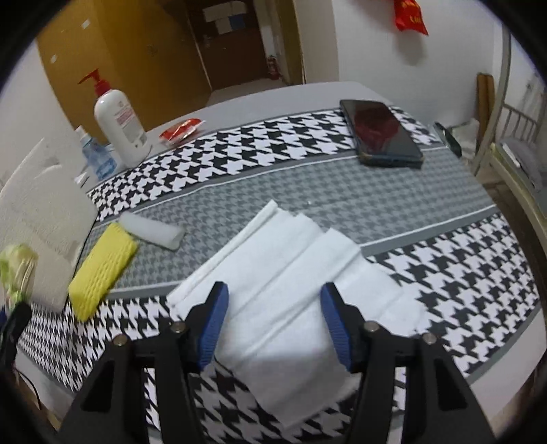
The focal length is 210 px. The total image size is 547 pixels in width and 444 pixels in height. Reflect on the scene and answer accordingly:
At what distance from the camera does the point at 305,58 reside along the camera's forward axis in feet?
4.319

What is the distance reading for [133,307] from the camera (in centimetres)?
14.6

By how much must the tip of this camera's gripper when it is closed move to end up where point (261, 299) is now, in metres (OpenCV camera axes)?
(-0.009, 0.008, 0.004)

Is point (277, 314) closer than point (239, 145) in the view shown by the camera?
Yes

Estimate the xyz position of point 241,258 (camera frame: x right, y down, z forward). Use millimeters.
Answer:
(-24, 19, 153)

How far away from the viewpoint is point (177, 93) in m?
1.612

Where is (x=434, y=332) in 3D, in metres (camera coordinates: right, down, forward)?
(0.108, 0.067, 0.097)

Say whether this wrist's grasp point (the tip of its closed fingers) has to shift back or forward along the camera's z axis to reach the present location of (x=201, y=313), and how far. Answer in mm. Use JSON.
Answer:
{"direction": "back", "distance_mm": 40}

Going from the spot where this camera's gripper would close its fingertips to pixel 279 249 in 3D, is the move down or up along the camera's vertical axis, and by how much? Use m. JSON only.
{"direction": "up", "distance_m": 0.024}

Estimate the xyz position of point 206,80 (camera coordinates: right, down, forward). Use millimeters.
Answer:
(-1125, -2539, 2687)

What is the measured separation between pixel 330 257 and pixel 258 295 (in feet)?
0.179

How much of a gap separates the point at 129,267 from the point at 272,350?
159mm

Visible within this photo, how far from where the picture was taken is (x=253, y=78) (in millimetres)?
2889

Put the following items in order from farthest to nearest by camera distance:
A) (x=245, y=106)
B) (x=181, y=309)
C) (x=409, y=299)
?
(x=245, y=106) > (x=181, y=309) > (x=409, y=299)

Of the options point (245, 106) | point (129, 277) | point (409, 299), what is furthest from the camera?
point (245, 106)

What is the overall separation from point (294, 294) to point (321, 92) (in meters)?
0.375

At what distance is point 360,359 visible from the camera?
6.2 centimetres

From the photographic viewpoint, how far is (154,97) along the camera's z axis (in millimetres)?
1207

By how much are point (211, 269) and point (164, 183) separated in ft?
0.509

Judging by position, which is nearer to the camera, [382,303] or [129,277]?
[382,303]

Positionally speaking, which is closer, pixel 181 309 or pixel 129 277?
pixel 181 309

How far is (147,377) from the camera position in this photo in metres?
0.109

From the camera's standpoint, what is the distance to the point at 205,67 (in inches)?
101.42

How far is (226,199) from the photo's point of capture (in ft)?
0.645

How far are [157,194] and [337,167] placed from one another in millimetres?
210

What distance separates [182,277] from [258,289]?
0.220ft

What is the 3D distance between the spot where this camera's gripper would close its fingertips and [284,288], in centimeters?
0.7
